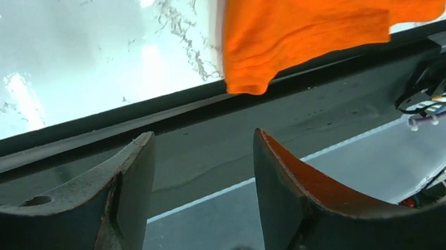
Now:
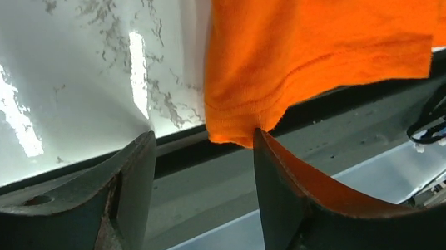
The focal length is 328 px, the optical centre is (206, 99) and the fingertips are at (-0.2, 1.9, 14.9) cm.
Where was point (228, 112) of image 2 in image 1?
[240, 64]
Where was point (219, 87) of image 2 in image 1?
[232, 44]
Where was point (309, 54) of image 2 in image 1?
[296, 24]
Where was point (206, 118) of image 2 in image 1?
[224, 71]
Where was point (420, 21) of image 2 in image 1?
out of view
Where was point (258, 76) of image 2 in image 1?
[259, 37]
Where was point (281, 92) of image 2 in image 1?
[277, 51]
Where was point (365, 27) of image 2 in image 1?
[336, 4]
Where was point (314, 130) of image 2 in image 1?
[310, 96]
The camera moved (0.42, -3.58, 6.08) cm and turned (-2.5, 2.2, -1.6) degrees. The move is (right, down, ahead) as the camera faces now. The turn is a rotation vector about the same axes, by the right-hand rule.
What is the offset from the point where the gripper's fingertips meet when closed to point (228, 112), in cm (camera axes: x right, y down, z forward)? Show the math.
Same point in image 1: (240, 64)
Lens distortion: small
With the camera's turn undone = (240, 64) rotated by (2.5, -2.2, 1.6) degrees = (229, 50)
Parallax in y = 50 - 112 = -62 px
Pixels from centre = 50 - 99 = -49 px
Depth = (focal length * move down - pixels from centre * move ahead) / parallax = (328 * (-3.58) - (-49) * 6.08) / (-62) = (-1174.24 - (-297.92)) / (-62) = -876.32 / (-62) = 14.1 cm
Right of the camera = (x - centre x) * depth / focal length = (228 - 206) * 14.1 / 328 = 0.9 cm
Down from the camera = (y - centre y) * depth / focal length = (112 - 99) * 14.1 / 328 = 0.6 cm
Offset = (right, down, depth) - fingertips = (0.9, 0.6, 14.1) - (-0.2, 1.9, 14.9) = (1.1, -1.3, -0.8) cm
Between the fingers? maybe
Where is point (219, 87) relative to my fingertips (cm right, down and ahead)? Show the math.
Same point in image 1: (232, 44)
Lens distortion: small
With the camera's turn undone = (232, 44) rotated by (2.5, -2.2, 1.6) degrees = (221, 30)
Parallax in y = 30 - 87 = -57 px
Pixels from centre = 30 - 99 = -69 px
Depth = (focal length * move down - pixels from centre * move ahead) / parallax = (328 * (-3.58) - (-69) * 6.08) / (-57) = (-1174.24 - (-419.52)) / (-57) = -754.72 / (-57) = 13.2 cm
Right of the camera = (x - centre x) * depth / focal length = (219 - 206) * 13.2 / 328 = 0.5 cm
Down from the camera = (y - centre y) * depth / focal length = (87 - 99) * 13.2 / 328 = -0.5 cm
Offset = (right, down, depth) - fingertips = (0.5, -0.5, 13.2) - (-0.2, 1.9, 14.9) = (0.7, -2.4, -1.7) cm
Between the fingers? no
